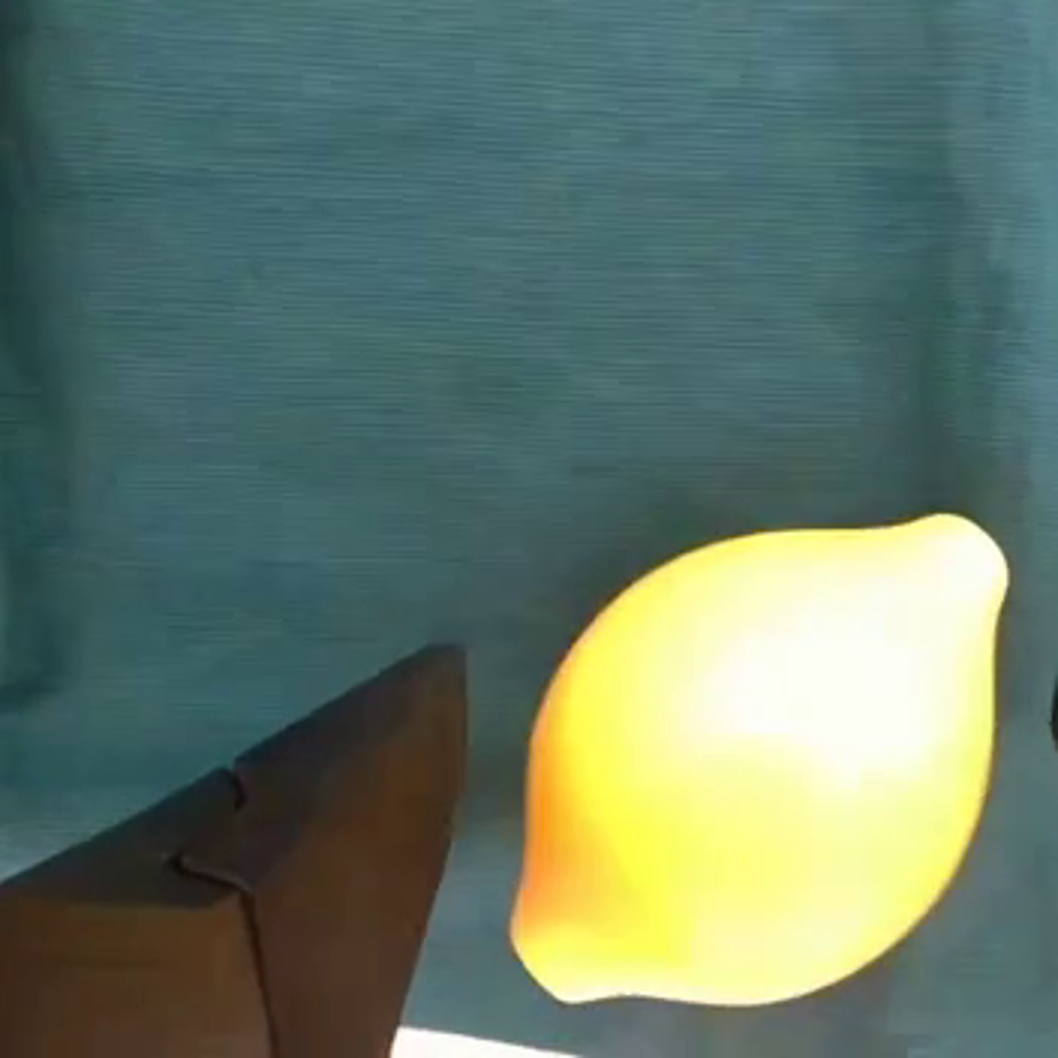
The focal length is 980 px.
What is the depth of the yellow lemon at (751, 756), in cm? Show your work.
Physical span ≈ 4.7 cm
Opposite edges: (533, 739), (988, 775)
Apparent span = √((988 - 533)² + (775 - 739)²) = 456 px
Distance = focal length × physical span / apparent span = 980 × 4.7 / 456 = 10.1 cm
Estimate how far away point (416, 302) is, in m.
0.10
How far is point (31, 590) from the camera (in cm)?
10.8
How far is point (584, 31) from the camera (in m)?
0.10
